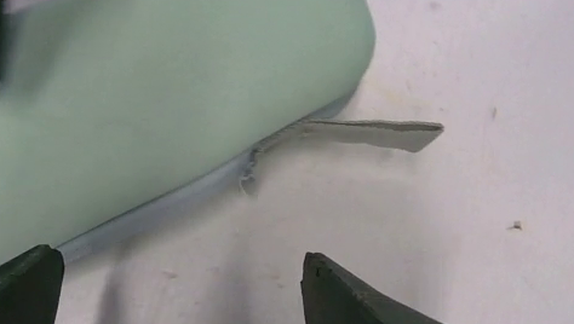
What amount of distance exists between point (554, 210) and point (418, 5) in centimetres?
10.9

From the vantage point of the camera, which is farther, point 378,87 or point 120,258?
point 378,87

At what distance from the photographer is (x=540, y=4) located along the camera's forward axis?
273 mm

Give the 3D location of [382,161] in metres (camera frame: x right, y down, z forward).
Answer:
(0.039, 0.000, 0.233)

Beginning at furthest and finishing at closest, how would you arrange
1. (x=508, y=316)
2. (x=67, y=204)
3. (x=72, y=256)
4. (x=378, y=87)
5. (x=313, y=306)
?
(x=378, y=87) → (x=508, y=316) → (x=72, y=256) → (x=67, y=204) → (x=313, y=306)

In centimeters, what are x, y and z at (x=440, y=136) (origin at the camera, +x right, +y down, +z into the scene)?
(6.4, -1.1, 24.1)

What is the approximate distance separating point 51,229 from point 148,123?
0.045 m

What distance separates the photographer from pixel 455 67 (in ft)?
0.833

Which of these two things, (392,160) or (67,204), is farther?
(392,160)

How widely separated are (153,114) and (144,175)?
0.065 feet

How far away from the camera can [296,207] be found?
219mm

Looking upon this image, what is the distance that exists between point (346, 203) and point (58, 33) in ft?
0.427

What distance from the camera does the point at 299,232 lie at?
21.6cm

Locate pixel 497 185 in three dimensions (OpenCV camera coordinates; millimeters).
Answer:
(87, 11, 238)

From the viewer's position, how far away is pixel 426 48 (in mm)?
255

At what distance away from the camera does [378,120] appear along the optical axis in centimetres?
23.8

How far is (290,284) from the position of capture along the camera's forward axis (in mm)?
208

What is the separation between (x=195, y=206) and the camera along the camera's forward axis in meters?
0.212

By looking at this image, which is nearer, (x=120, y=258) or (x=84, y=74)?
(x=84, y=74)

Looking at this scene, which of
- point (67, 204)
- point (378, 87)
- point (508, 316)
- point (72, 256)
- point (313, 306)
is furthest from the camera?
point (378, 87)

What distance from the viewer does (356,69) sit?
184 mm

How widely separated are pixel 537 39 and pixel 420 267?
0.123 m

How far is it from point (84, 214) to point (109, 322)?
0.056 m
